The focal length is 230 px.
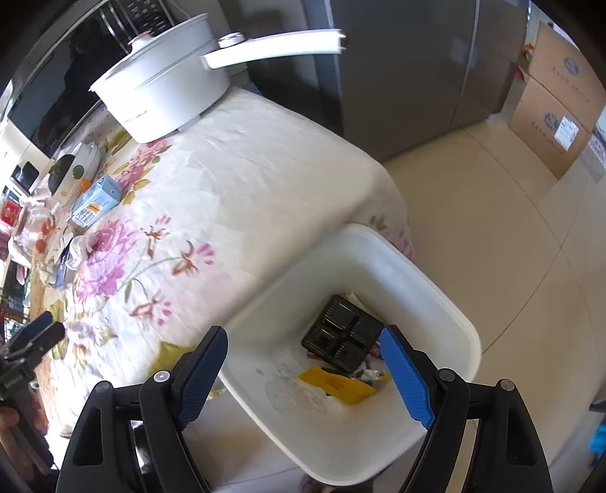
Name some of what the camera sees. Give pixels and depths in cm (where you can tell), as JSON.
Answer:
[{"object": "yellow wrapper", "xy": [337, 385], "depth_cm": 38.1}, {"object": "white bin", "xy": [436, 303], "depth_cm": 20.6}, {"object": "black plastic tray", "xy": [341, 338], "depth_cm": 38.1}, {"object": "grey fridge", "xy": [398, 57]}]

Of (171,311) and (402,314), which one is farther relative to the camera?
(402,314)

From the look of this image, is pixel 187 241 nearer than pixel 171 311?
No

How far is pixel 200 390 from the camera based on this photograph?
7.7 cm

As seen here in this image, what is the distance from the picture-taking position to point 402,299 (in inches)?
10.79

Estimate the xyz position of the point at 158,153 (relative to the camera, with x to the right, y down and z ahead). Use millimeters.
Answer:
(-240, -186, 295)

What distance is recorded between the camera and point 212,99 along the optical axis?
0.953 ft

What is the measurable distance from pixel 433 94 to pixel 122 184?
0.670 meters

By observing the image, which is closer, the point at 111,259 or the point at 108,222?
the point at 111,259

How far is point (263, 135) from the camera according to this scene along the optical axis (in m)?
0.251

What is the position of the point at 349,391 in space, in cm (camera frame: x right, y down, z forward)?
(8.1, 22.8, 37.9)

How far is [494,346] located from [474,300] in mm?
126

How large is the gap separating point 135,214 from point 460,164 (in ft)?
2.560

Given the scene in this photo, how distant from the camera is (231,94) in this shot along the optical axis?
316 millimetres

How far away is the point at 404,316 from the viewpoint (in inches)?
12.23

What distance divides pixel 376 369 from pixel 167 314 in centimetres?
36.3

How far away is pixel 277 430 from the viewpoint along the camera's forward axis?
0.195 metres

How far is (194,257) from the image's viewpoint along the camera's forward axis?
205mm
